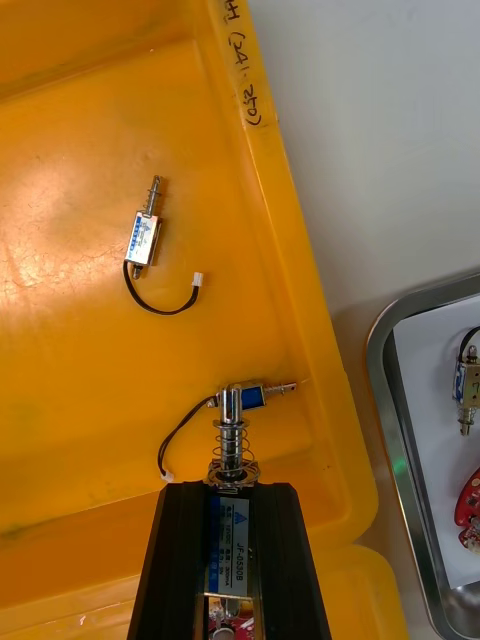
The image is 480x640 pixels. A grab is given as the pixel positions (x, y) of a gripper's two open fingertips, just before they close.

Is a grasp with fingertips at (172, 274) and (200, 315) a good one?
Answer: Yes

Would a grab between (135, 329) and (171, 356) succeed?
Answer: No

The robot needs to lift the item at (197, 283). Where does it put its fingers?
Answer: [[171, 284], [207, 312]]

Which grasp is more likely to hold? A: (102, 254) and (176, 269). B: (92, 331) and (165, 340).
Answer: A

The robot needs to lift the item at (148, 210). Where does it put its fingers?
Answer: [[116, 238], [174, 249]]

